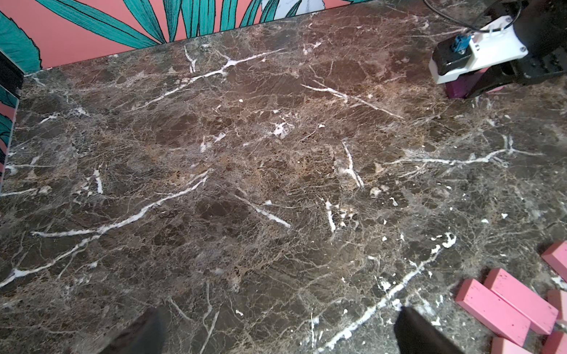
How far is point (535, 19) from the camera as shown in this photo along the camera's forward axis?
0.278m

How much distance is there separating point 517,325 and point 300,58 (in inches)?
17.52

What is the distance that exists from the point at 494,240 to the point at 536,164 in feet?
0.459

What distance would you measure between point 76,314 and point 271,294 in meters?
0.216

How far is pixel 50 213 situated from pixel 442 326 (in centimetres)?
49.0

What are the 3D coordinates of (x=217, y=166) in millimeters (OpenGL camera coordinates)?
(-94, 14, -346)

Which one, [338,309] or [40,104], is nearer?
[338,309]

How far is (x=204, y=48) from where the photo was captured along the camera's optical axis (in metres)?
0.456

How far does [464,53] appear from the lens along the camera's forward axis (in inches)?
11.82

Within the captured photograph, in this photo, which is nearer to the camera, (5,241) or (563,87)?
(5,241)

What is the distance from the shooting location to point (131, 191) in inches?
12.93

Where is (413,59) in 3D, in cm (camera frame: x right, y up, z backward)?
(23.1, 19.5, -44.3)

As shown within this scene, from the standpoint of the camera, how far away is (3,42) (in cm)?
40.3

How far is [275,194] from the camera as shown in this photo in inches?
12.93

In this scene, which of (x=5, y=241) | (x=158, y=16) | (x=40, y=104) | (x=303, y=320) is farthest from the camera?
(x=158, y=16)

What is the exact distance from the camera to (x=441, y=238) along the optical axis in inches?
12.00

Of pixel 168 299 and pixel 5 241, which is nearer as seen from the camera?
pixel 168 299

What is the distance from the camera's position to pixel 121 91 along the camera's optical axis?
0.407 metres

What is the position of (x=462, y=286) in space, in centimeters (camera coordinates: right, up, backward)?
(20.2, -11.6, -27.9)

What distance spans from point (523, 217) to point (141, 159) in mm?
519

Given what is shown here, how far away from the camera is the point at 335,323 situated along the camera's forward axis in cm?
26.3

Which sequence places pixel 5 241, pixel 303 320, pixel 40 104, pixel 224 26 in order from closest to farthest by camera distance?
pixel 303 320, pixel 5 241, pixel 40 104, pixel 224 26

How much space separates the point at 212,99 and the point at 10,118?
0.375 metres
